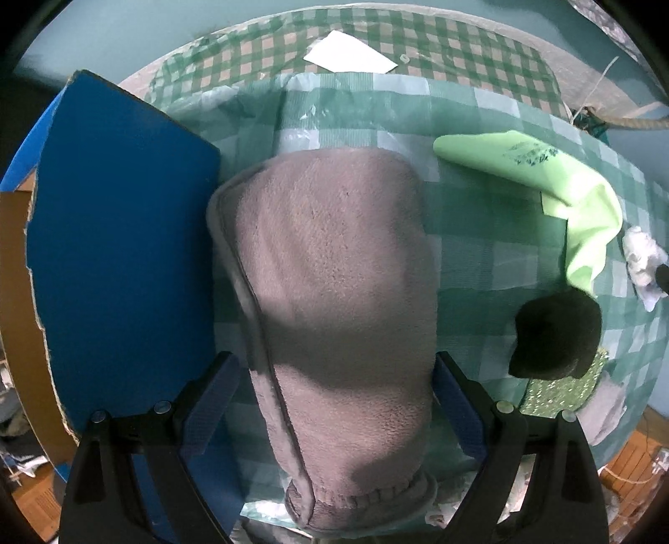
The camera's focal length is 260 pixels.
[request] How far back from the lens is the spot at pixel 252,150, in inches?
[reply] The camera is 5.2 inches from the spot at pixel 252,150.
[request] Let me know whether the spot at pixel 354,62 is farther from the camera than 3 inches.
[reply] yes
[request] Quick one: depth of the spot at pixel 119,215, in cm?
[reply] Its depth is about 7.8 centimetres.
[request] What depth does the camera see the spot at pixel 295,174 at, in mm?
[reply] Roughly 106 millimetres from the viewpoint.
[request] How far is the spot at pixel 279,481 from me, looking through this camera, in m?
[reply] 0.157 metres from the camera.
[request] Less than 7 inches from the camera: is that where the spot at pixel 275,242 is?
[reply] yes
